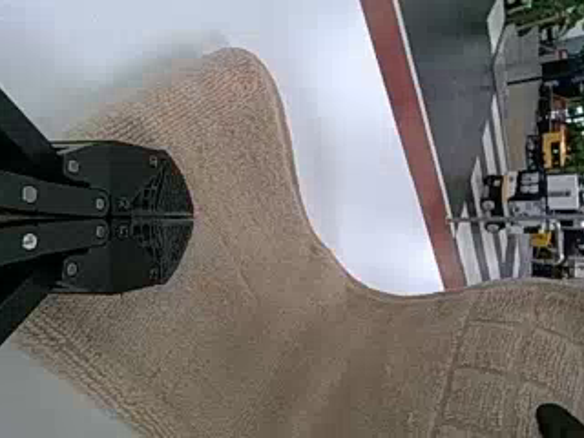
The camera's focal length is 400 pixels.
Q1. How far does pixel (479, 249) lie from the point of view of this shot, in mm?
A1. About 4573 mm.

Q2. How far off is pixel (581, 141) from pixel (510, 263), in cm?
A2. About 479.2 cm.

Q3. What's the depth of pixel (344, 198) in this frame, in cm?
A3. About 37.9 cm.

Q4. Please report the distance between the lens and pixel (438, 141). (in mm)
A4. About 3383 mm.

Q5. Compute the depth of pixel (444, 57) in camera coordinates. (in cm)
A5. About 364.5 cm.

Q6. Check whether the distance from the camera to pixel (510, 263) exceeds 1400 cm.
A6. No.

